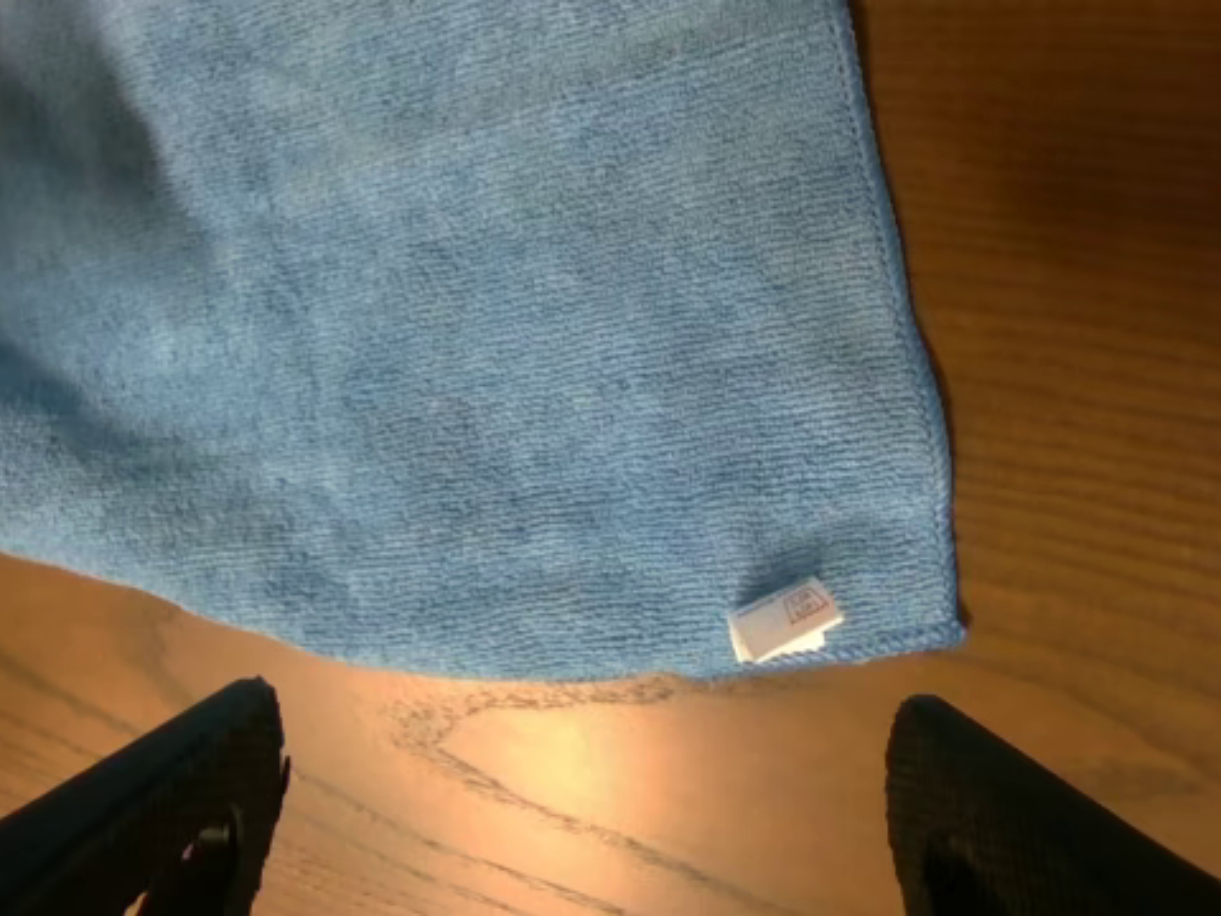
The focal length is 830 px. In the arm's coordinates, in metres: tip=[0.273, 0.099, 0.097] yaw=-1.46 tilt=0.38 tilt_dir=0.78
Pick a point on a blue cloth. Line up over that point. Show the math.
Blue cloth: pixel (354, 316)
Where the gripper would land: (693, 540)
Offset right in the picture ≈ -0.090 m
Offset up in the picture ≈ 0.053 m
Picture right, in the arm's axes = (cos(yaw), sin(yaw)) = (cos(-1.46), sin(-1.46)) = (0.111, -0.994)
Picture up, in the arm's axes = (-sin(yaw), cos(yaw)) = (0.994, 0.111)
Move = offset right × picture right + offset up × picture up = -0.090 × (0.111, -0.994) + 0.053 × (0.994, 0.111) = (0.043, 0.095) m
New position = tip + move = (0.273, 0.099) + (0.043, 0.095) = (0.316, 0.194) m
Length of the move = √(0.043² + 0.095²) = 0.104 m
Already lined up (within 0.02 m)? 0.104 ≥ 0.02, so no
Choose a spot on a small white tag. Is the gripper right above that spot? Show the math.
Small white tag: pixel (779, 627)
Where the gripper would land: (693, 540)
Offset right in the picture ≈ 0.021 m
Offset up in the picture ≈ -0.018 m
Picture right, in the arm's axes = (cos(yaw), sin(yaw)) = (cos(-1.46), sin(-1.46)) = (0.111, -0.994)
Picture up, in the arm's axes = (-sin(yaw), cos(yaw)) = (0.994, 0.111)
Move = offset right × picture right + offset up × picture up = 0.021 × (0.111, -0.994) + (-0.018) × (0.994, 0.111) = (-0.016, -0.023) m
New position = tip + move = (0.273, 0.099) + (-0.016, -0.023) = (0.257, 0.076) m
Length of the move = √((-0.016)² + (-0.023)²) = 0.028 m
Lined up (within 0.02 m)? 0.028 ≥ 0.02, so no
